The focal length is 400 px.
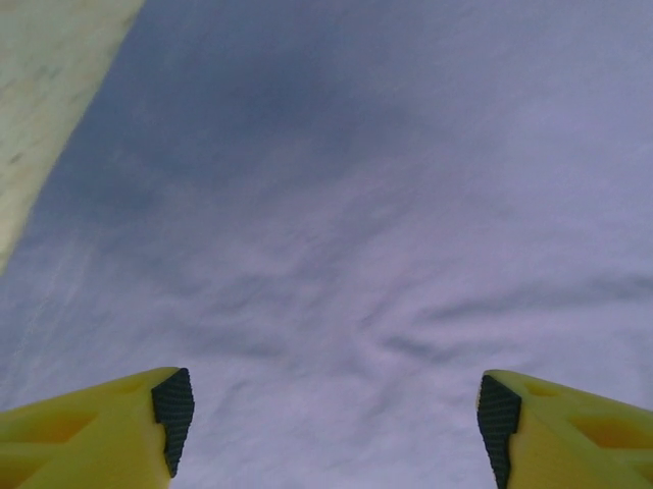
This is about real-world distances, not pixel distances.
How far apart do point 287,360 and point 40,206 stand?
0.11 metres

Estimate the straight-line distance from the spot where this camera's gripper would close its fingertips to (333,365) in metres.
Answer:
0.08

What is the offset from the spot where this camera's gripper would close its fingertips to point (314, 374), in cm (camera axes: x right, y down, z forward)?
(-0.6, 2.3, 8.0)

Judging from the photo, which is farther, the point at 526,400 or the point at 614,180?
the point at 614,180

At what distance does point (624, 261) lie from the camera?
22.0 centimetres

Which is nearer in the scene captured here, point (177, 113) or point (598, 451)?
point (598, 451)

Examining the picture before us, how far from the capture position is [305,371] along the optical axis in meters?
0.17

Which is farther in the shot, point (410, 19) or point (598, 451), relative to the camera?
point (410, 19)

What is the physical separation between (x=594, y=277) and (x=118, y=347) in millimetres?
234

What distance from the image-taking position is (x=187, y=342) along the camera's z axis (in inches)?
6.11

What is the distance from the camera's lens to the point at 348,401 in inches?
7.07

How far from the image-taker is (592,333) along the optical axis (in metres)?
0.22

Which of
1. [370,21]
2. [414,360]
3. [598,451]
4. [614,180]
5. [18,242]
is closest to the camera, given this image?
[598,451]

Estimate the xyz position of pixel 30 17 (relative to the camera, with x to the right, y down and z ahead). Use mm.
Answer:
(-96, -73, 128)

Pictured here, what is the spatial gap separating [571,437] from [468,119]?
0.15m

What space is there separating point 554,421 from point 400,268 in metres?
0.12

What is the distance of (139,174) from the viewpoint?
143 mm

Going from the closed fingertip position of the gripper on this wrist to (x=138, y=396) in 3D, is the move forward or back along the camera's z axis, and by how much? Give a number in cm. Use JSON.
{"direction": "back", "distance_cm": 1.9}

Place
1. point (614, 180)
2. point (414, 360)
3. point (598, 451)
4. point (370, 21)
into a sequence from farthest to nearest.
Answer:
point (614, 180)
point (414, 360)
point (370, 21)
point (598, 451)

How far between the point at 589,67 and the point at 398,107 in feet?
0.36

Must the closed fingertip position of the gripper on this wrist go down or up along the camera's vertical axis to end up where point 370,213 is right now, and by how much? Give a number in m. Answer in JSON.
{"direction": "up", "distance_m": 0.047}

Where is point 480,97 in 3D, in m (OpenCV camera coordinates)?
(0.070, -0.067, 0.180)

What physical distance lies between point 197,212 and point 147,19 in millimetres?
69

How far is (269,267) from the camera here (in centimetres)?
16.1

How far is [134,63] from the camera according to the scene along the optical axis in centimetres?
13.8

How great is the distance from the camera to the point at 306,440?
0.18m

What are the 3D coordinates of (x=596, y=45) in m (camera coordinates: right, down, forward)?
(0.135, -0.099, 0.196)
